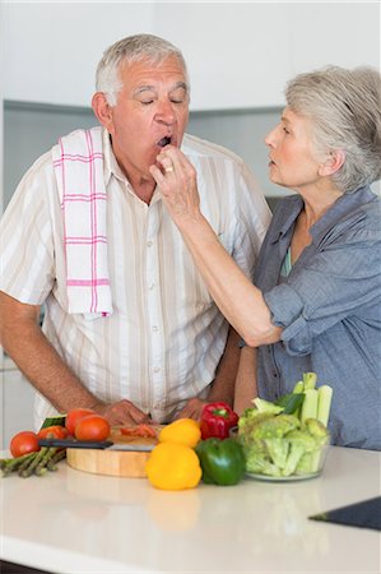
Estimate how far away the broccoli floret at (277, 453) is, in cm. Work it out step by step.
Opposite edges: (278, 438), (278, 468)
True span parallel to the image plane ≈ 4.6 cm
Apparent span = 468 - 438 = 30 px
Focal length ≈ 1580 px
Depth = focal length × true span / apparent span = 1580 × 4.6 / 30 = 242.3 cm
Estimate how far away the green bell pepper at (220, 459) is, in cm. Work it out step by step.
Opposite edges: (199, 460), (245, 460)
True span parallel to the image plane ≈ 7.0 cm
Apparent span = 245 - 199 = 46 px
Depth = focal length × true span / apparent span = 1580 × 7.0 / 46 = 240.4 cm
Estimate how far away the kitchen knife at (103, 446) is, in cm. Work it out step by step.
Opposite edges: (38, 442), (153, 447)
True span parallel to the image plane ≈ 18.3 cm
Apparent span = √((153 - 38)² + (447 - 442)²) = 115 px
Depth = focal length × true span / apparent span = 1580 × 18.3 / 115 = 251.4 cm
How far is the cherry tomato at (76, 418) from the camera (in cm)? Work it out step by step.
Opposite edges: (91, 410), (69, 433)
True span parallel to the image plane ≈ 5.3 cm
Apparent span = √((91 - 69)² + (433 - 410)²) = 32 px
Depth = focal length × true span / apparent span = 1580 × 5.3 / 32 = 261.7 cm
